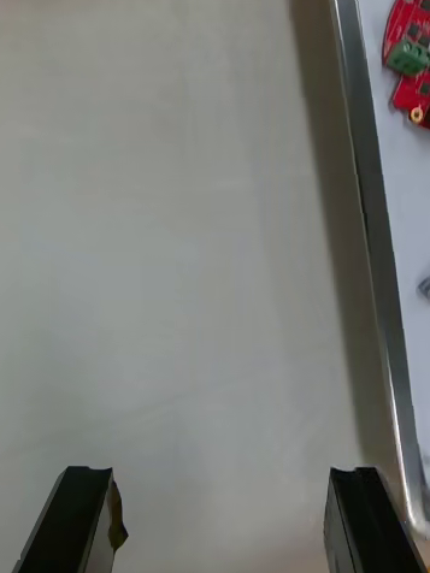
**Question:** depth of the surface at (78, 461)
(in cm) Format: JSON
**Answer:** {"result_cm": 24.0}

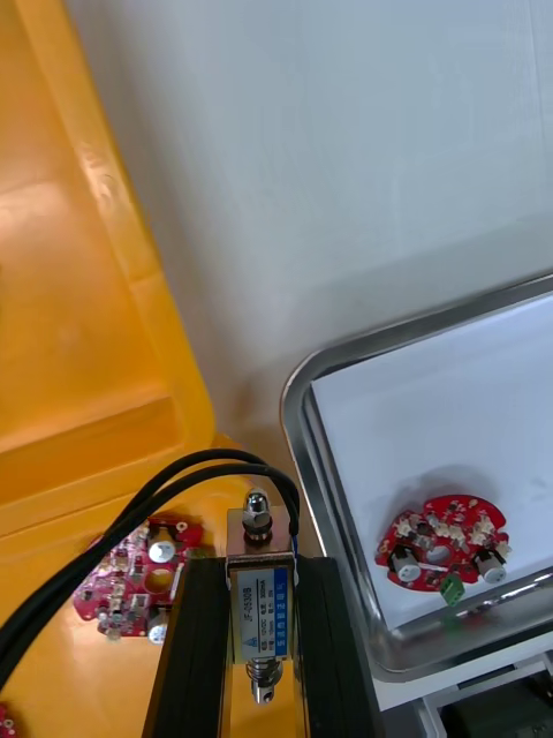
**Question:** depth of the yellow bin near (93, 346)
(in cm) Format: JSON
**Answer:** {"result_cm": 26.0}

